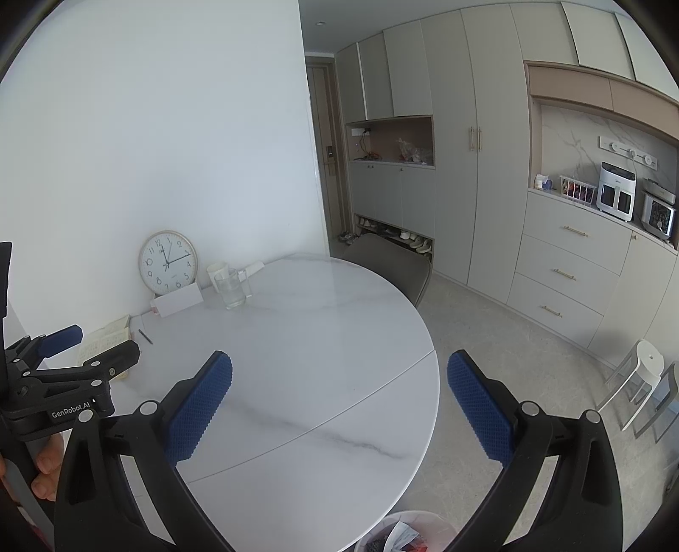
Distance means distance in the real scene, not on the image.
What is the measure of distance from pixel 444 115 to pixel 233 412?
213.1 cm

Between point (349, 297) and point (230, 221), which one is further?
point (230, 221)

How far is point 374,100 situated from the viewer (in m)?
2.030

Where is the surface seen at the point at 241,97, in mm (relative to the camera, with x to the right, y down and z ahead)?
(-379, -720, 794)

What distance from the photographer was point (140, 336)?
0.749 metres

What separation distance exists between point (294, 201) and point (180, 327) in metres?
0.709

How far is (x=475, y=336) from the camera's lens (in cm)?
159.7

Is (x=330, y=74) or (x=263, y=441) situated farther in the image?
(x=330, y=74)

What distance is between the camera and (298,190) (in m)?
1.111

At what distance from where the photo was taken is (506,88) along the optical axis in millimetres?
1064

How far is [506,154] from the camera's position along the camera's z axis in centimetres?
131.9

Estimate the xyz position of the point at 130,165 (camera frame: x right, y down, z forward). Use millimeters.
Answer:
(-759, -417, 659)

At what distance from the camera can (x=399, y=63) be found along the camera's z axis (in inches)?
63.18

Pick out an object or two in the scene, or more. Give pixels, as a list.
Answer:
- trash bin (408, 534)

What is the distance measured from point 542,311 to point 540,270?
0.315 m

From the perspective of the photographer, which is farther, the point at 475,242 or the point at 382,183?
the point at 382,183

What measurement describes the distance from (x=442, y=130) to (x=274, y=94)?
4.492 feet

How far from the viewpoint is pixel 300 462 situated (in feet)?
1.305
